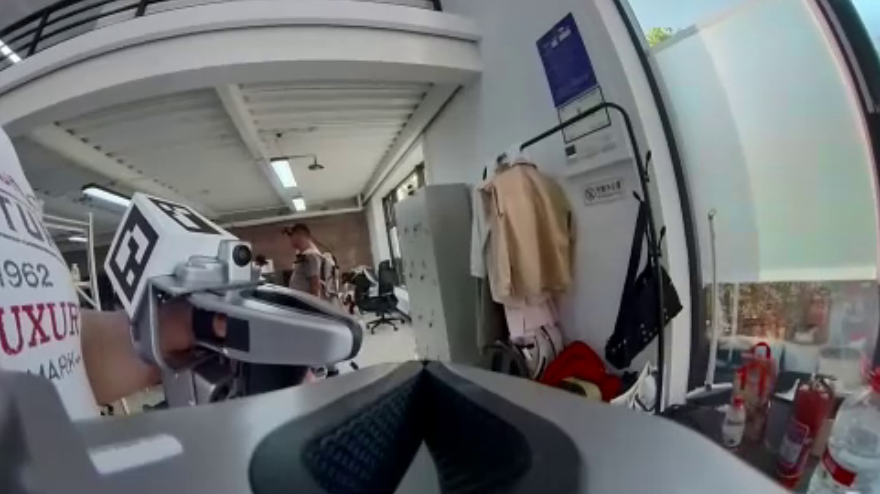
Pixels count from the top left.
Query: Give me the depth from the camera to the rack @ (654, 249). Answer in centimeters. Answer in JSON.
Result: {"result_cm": 87.3}
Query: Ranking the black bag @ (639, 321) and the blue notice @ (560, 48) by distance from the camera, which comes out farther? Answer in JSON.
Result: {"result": "blue notice"}
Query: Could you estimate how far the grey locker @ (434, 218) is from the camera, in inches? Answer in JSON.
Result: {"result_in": 91.4}
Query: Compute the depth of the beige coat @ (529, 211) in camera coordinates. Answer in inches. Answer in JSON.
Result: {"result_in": 57.0}
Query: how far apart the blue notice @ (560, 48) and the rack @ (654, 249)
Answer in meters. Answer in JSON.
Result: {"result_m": 1.170}
